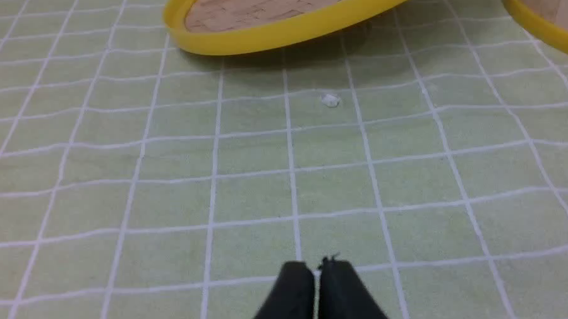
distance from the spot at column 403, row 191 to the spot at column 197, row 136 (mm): 141
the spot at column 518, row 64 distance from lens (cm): 40.8
